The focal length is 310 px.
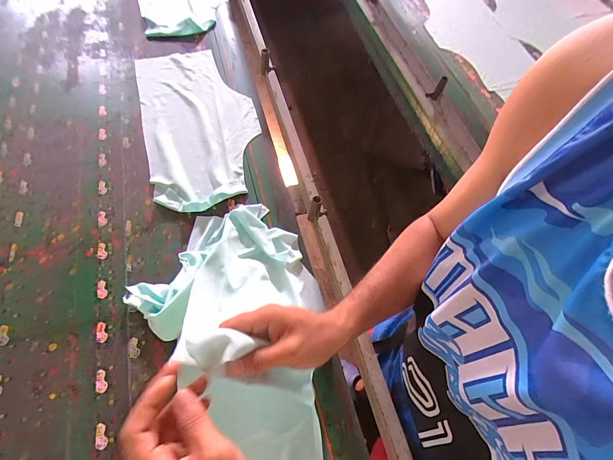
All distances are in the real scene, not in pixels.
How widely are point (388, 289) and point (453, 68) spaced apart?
85.4 centimetres

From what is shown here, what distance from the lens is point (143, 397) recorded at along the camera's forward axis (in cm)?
25.2

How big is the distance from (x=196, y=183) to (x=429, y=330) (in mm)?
541

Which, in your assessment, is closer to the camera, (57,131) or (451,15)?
(57,131)

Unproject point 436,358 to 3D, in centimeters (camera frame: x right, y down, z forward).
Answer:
(14.7, 14.6, 34.7)

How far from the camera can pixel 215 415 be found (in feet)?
1.457

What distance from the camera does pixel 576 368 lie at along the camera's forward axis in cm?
18.3

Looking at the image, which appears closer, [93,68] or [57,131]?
[57,131]

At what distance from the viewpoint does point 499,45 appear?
3.734ft

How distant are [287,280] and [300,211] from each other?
16.8cm

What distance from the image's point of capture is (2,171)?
0.662 metres

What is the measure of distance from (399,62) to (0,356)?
1146mm

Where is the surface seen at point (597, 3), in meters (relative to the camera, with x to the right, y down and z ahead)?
(1.175, -0.913, 1.234)

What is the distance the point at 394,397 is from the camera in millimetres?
531

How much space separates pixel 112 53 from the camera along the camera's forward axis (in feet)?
2.905

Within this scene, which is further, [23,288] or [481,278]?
[23,288]

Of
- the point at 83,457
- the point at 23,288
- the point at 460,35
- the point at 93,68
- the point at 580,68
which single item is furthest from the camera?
the point at 460,35

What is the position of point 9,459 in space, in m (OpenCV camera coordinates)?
(-0.427, 0.330, 0.440)

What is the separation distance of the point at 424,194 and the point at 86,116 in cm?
173.4

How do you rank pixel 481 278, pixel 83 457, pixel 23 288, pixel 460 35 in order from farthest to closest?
pixel 460 35, pixel 23 288, pixel 83 457, pixel 481 278

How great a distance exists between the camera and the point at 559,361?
0.634 ft

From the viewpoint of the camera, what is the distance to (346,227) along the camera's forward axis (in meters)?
1.842

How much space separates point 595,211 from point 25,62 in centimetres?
122.6
